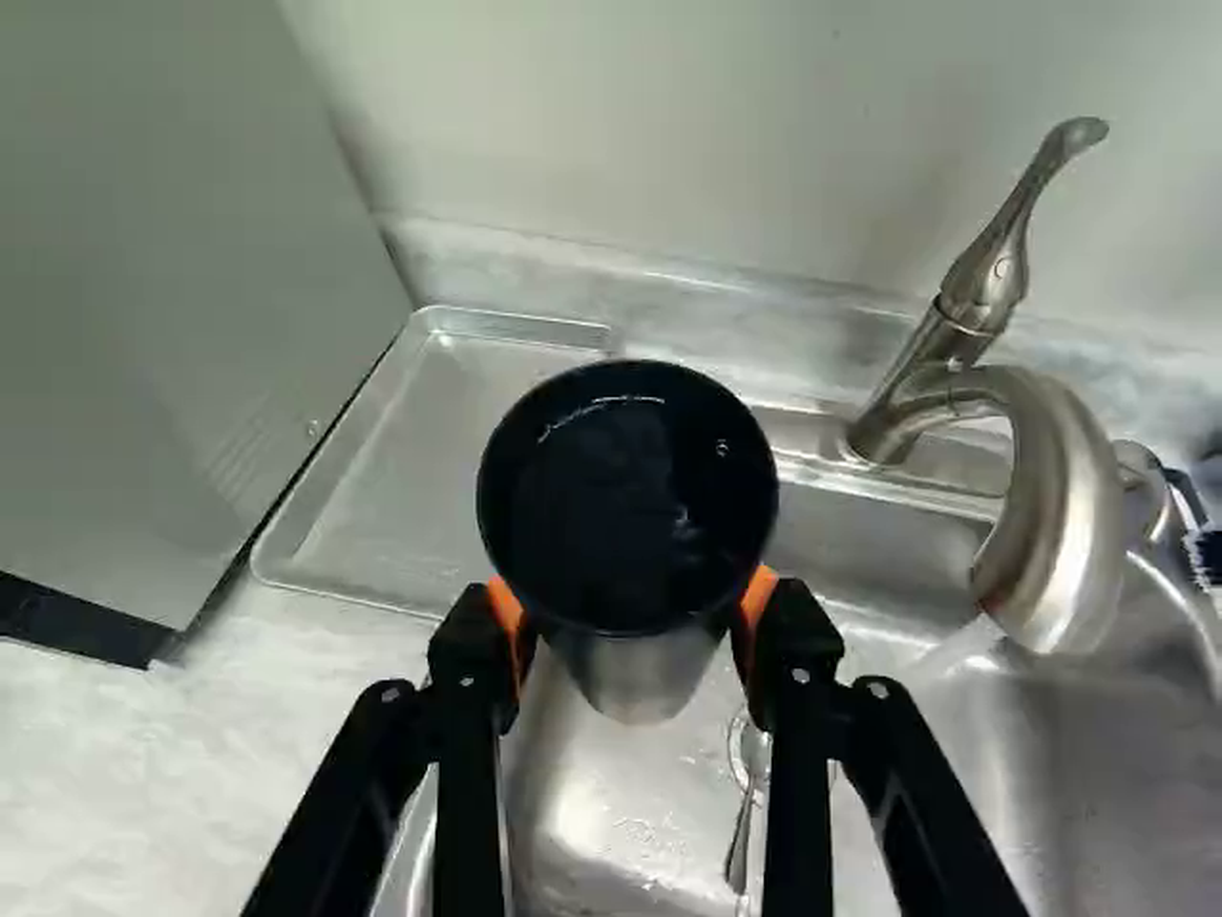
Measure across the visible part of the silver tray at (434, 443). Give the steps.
Physical size ≈ 31.8 cm
Edge pixels: (351, 599), (505, 313)
Size in the image = √((505 - 351)² + (599 - 313)²) = 325 px
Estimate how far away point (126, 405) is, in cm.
25.0
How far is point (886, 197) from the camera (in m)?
0.352
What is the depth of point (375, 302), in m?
0.426
